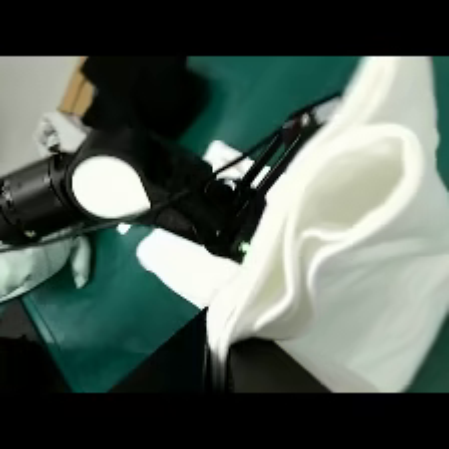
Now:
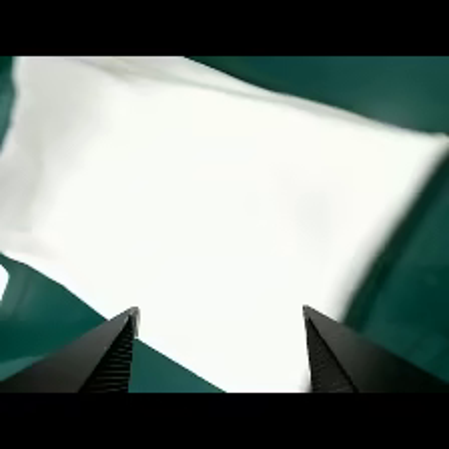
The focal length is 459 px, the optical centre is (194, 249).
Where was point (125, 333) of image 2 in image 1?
on the gripper
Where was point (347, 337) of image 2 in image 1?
on the gripper
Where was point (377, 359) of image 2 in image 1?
on the gripper
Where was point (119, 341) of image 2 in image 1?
on the gripper
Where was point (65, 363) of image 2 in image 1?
on the gripper
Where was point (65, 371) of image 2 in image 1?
on the gripper
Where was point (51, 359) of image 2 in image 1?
on the gripper
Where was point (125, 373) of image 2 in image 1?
on the gripper
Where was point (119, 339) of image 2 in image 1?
on the gripper
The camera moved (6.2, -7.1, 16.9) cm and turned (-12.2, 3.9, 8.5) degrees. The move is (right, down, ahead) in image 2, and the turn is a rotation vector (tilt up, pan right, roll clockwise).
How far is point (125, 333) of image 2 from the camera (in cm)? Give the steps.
Match in image 1: it moves with the camera, so can't triangulate
Depth by eye ≈ 15.2 cm
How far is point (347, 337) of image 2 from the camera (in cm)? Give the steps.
Match in image 1: it moves with the camera, so can't triangulate
Depth by eye ≈ 13.5 cm
